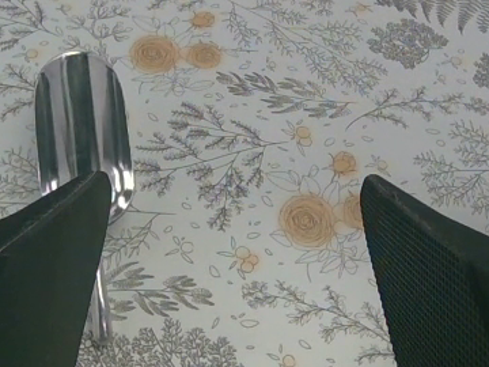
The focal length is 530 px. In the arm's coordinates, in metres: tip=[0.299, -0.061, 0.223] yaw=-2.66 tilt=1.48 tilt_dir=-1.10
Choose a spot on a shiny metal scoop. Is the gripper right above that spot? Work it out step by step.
Shiny metal scoop: pixel (82, 136)
Going straight down, the gripper lands at: (191, 345)
Error right in the image ≈ -0.075 m
Error up in the image ≈ 0.106 m
Image right, in the arm's axes = (cos(yaw), sin(yaw)) = (cos(-2.66), sin(-2.66)) = (-0.886, -0.463)
Image up, in the arm's axes = (-sin(yaw), cos(yaw)) = (0.463, -0.886)
Move = error right · image right + error up · image up = -0.075 · (-0.886, -0.463) + 0.106 · (0.463, -0.886) = (0.116, -0.059) m
New position = tip + move = (0.299, -0.061) + (0.116, -0.059) = (0.415, -0.120) m
Distance to move = √(0.116² + (-0.059)²) = 0.130 m
Lined up (within 0.02 m)? 0.130 ≥ 0.02, so no
